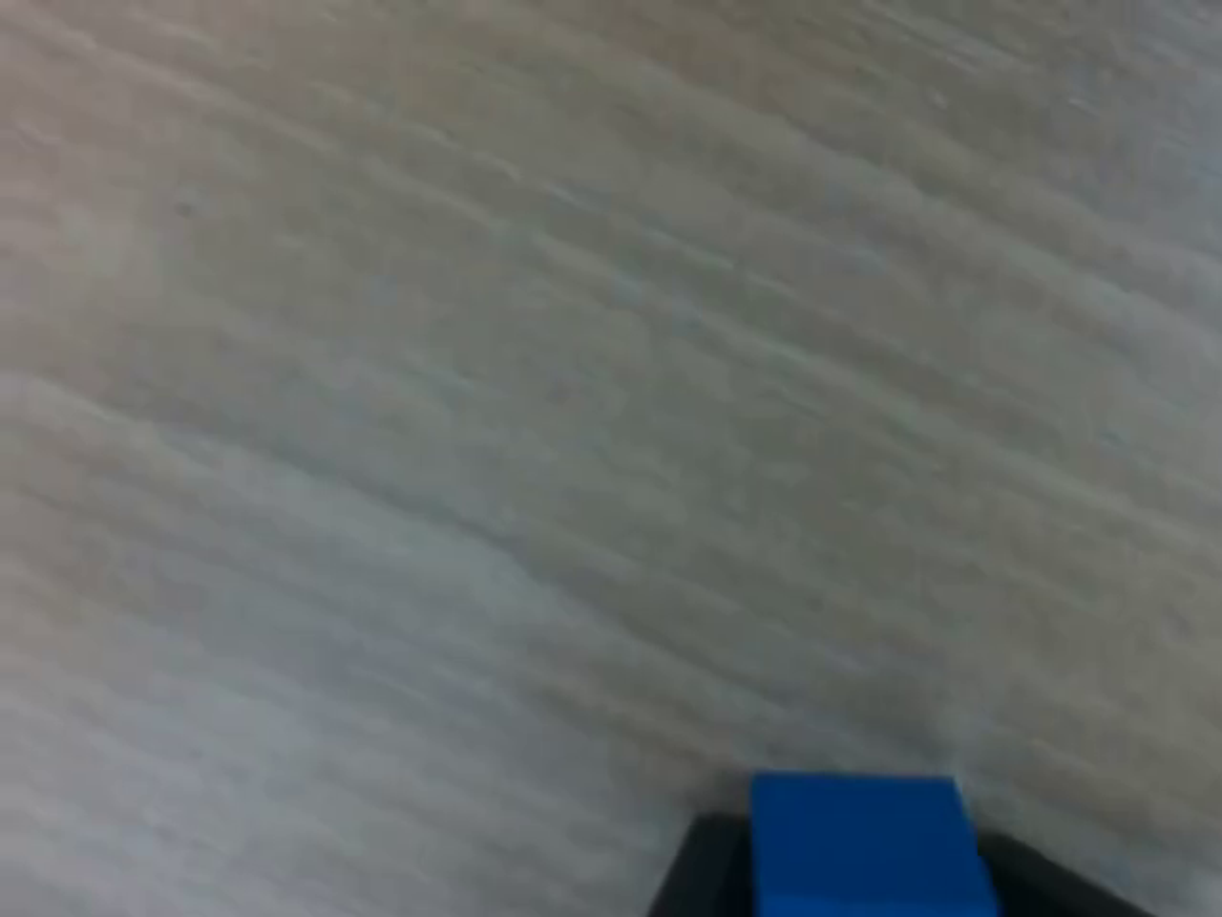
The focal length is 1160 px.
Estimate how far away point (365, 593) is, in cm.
14.8
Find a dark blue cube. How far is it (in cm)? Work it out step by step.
Pixel: (846, 845)
Opposite edges: (753, 845), (974, 845)
Size in pixels = 974 - 753 = 221 px
True size ≈ 2.4 cm
Depth = focal length * true size / size in pixels = 1160 * 2.4 / 221 = 12.6 cm
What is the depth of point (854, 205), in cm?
12.8
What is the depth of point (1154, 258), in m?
0.126
